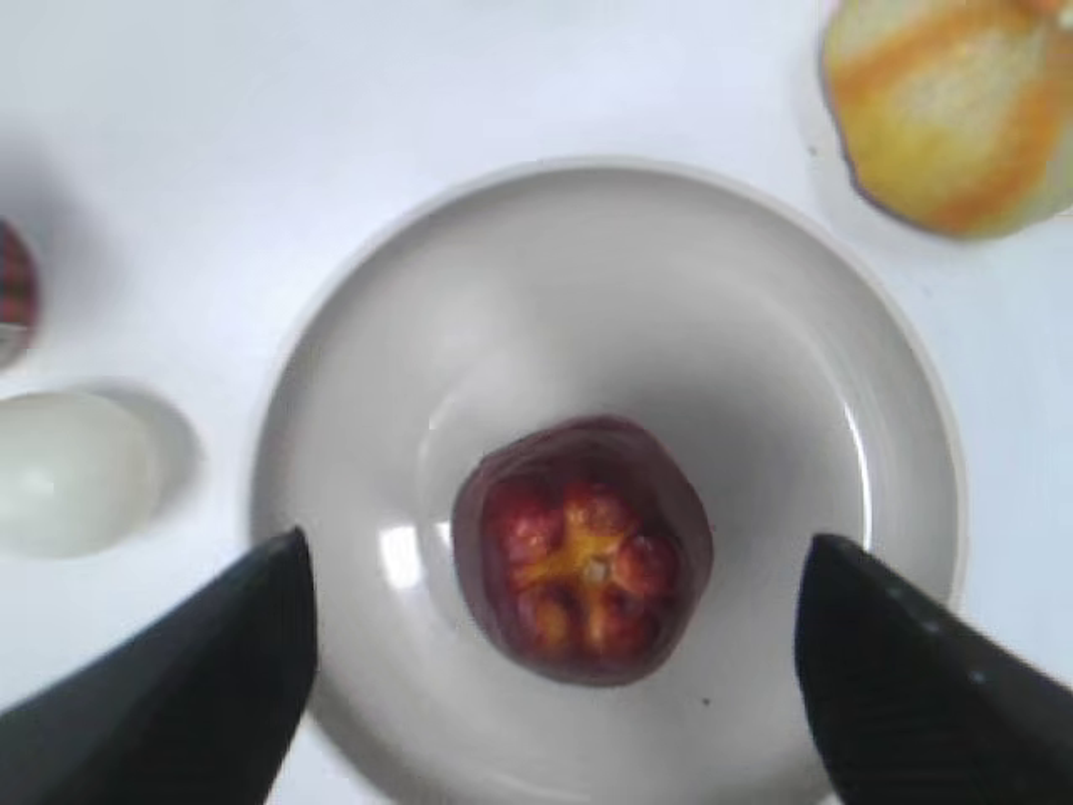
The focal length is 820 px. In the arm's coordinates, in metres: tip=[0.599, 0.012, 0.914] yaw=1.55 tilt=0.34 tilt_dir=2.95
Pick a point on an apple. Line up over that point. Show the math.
Apple: at (582, 572)
Going straight down, the gripper lands at: (534, 516)
Gap right in the image ≈ 0.010 m
Gap up in the image ≈ -0.012 m
Image right, in the arm's axes = (cos(yaw), sin(yaw)) = (cos(1.55), sin(1.55)) = (0.021, 1.000)
Image up, in the arm's axes = (-sin(yaw), cos(yaw)) = (-1.000, 0.021)
Move = gap right · image right + gap up · image up = 0.010 · (0.021, 1.000) + (-0.012) · (-1.000, 0.021) = (0.012, 0.010) m
New position = tip + move = (0.599, 0.012) + (0.012, 0.010) = (0.611, 0.022) m
Length of the move = √(0.012² + 0.010²) = 0.016 m
Lined up to begin with (within 0.02 m)? 0.016 < 0.02, so yes
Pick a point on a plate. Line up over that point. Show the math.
Plate: at (872, 386)
Going straight down, the gripper lands at: (534, 516)
Gap right in the image ≈ 0.111 m
Gap up in the image ≈ 0.027 m
Image right, in the arm's axes = (cos(yaw), sin(yaw)) = (cos(1.55), sin(1.55)) = (0.021, 1.000)
Image up, in the arm's axes = (-sin(yaw), cos(yaw)) = (-1.000, 0.021)
Move = gap right · image right + gap up · image up = 0.111 · (0.021, 1.000) + 0.027 · (-1.000, 0.021) = (-0.025, 0.112) m
New position = tip + move = (0.599, 0.012) + (-0.025, 0.112) = (0.574, 0.124) m
Length of the move = √((-0.025)² + 0.112²) = 0.115 m
Lined up to begin with (within 0.02 m)? 0.115 ≥ 0.02, so no
